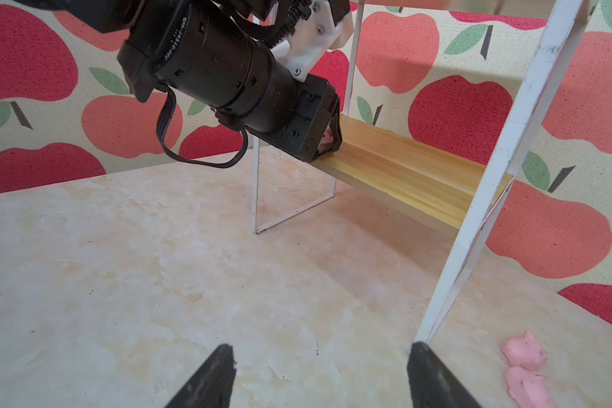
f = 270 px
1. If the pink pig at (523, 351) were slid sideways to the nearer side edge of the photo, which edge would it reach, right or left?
Right.
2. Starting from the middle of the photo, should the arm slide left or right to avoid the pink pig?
Left.
